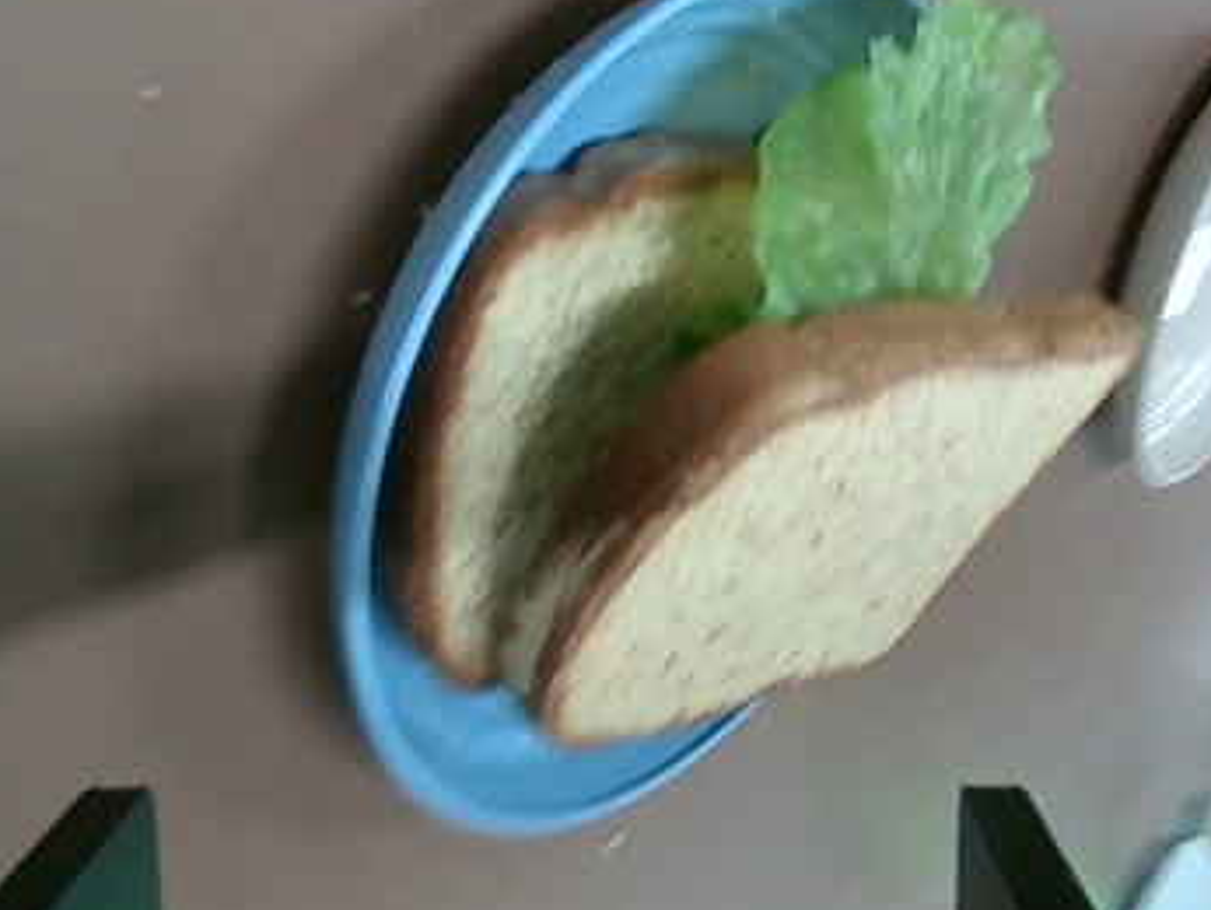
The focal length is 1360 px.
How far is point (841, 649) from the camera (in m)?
0.316
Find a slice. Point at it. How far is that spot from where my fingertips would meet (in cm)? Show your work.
Where the fingertips would meet: pixel (563, 814), depth ≈ 16.4 cm
Slice: pixel (796, 495), depth ≈ 25.6 cm
Ahead = object depth - fingertip depth = 25.6 - 16.4 = 9.2 cm
Right of the fingertips ≈ 3.8 cm
Down from the fingertips ≈ -2.6 cm
Total distance = sqrt(ahead^2 + right^2 + down^2) = sqrt(9.2^2 + 3.8^2 + (-2.6)^2) = 10.3 cm
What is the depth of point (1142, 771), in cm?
89.1
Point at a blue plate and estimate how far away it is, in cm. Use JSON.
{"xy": [712, 57], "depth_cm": 28.2}
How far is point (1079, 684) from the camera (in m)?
0.697
